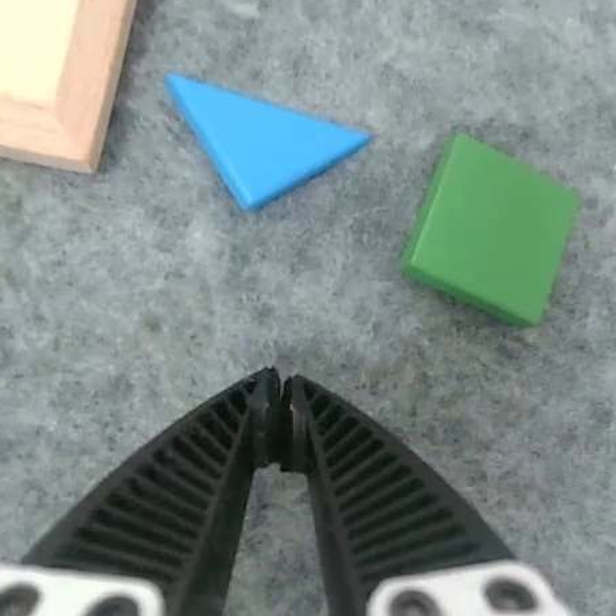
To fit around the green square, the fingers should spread 3.6 centimetres.
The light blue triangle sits 13.5 centimetres from the camera.
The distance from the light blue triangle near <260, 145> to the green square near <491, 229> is 5.7 centimetres.
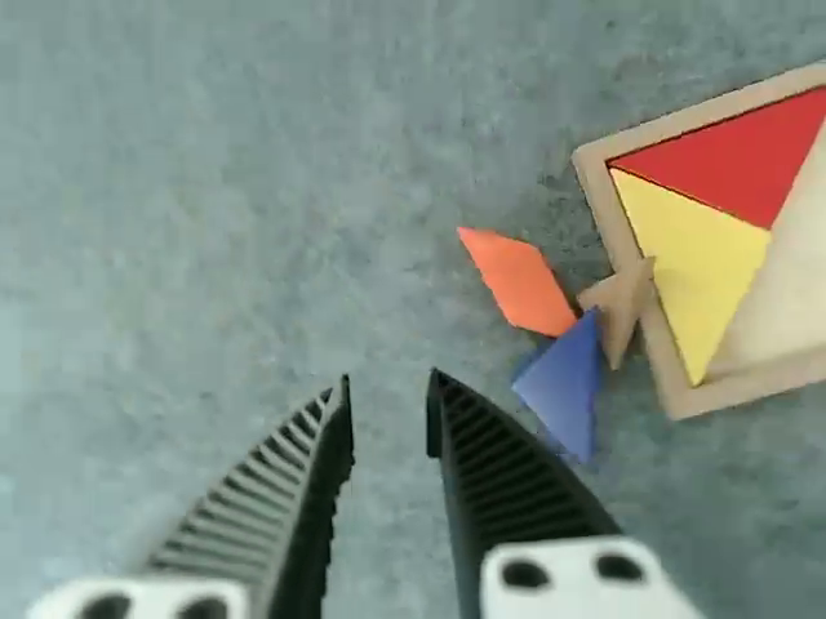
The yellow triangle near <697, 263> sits 23.5 centimetres from the camera.
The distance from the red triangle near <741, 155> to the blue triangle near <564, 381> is 11.8 centimetres.
